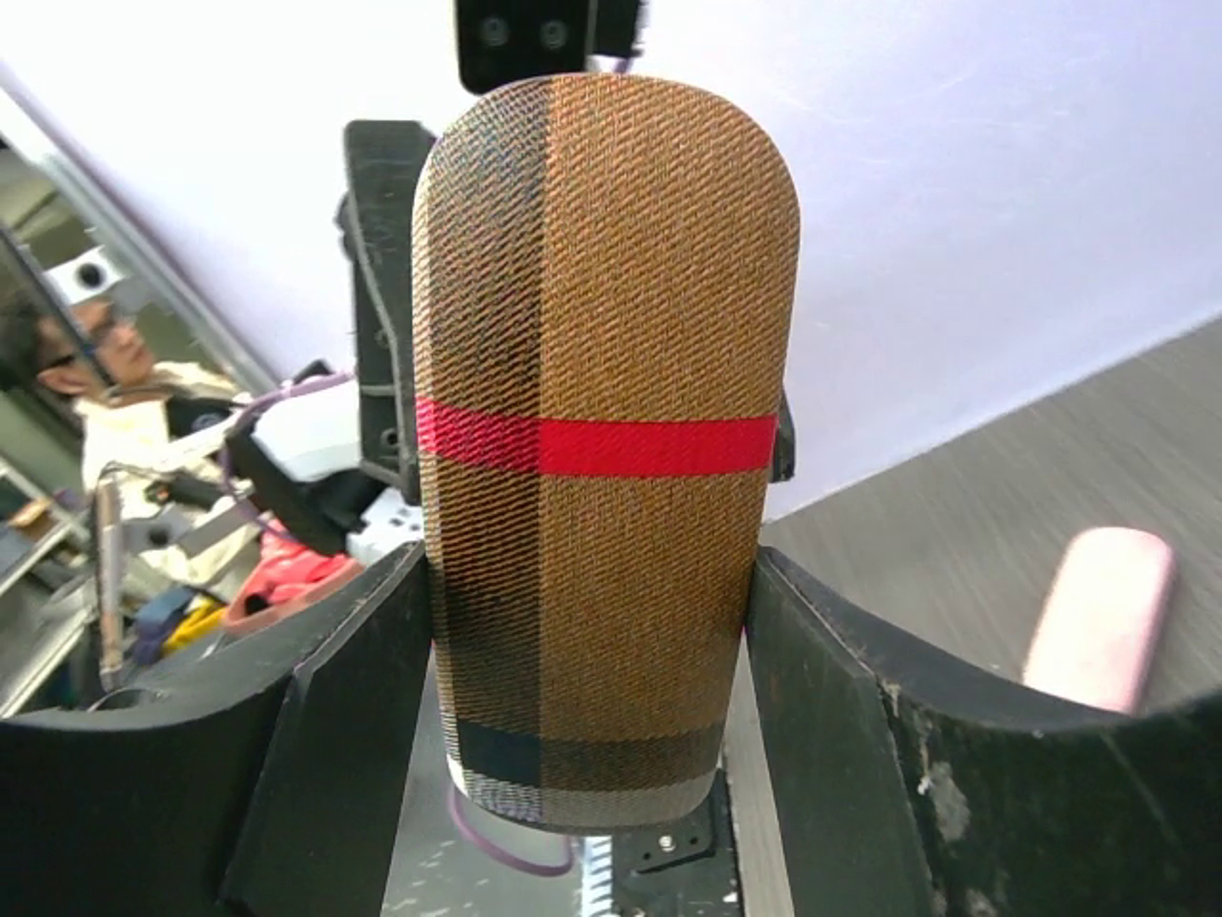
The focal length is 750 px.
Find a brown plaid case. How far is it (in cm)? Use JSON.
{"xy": [604, 230], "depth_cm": 10.8}
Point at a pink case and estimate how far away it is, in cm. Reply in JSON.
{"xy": [1096, 635], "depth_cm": 47.8}
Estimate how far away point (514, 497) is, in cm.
12.3
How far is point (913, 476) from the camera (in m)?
0.735
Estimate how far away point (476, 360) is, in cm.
11.6
